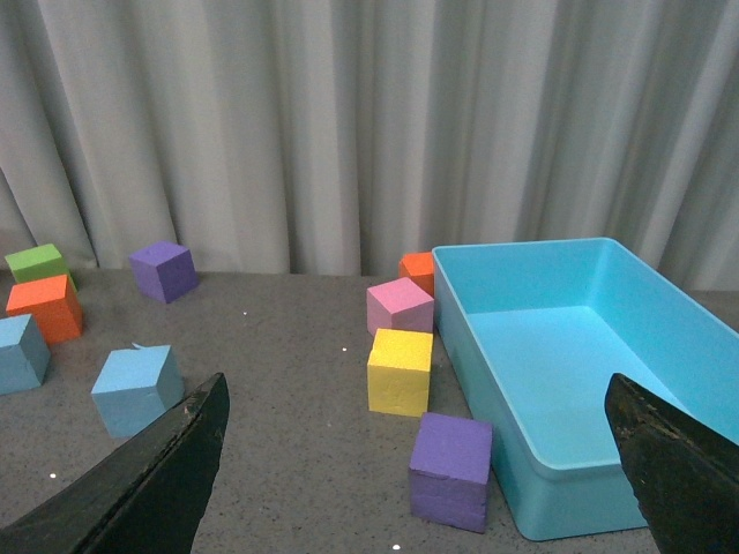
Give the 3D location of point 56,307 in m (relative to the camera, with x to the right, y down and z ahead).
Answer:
(-0.372, 0.029, 0.540)

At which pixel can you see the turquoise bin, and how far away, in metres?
(508,484), 0.354 metres

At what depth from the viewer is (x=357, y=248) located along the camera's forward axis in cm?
69.2

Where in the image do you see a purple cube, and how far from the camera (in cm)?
[452, 466], 33.2 cm

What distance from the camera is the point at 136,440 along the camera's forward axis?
0.255 feet

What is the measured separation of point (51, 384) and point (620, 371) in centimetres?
62.3

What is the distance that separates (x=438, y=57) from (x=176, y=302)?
0.469 m

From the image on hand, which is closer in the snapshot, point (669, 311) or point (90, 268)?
point (669, 311)

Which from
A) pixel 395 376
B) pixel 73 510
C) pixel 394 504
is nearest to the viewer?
pixel 73 510

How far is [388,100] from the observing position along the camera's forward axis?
613 mm

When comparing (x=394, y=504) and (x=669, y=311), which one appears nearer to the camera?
(x=394, y=504)

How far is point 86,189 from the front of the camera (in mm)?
663

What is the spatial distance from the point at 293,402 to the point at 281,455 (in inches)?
2.60

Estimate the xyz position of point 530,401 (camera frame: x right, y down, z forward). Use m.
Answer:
(0.162, 0.120, 0.464)

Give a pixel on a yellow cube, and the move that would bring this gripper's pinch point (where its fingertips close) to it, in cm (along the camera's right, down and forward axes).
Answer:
(393, 352), offset (1.4, 4.3, 33.4)

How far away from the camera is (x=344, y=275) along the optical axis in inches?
27.46

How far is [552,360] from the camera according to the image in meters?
0.517

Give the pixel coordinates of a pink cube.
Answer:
(398,306)

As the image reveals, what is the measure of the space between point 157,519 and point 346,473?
344 mm

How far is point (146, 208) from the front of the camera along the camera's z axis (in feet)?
2.150

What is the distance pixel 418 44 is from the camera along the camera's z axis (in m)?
0.553
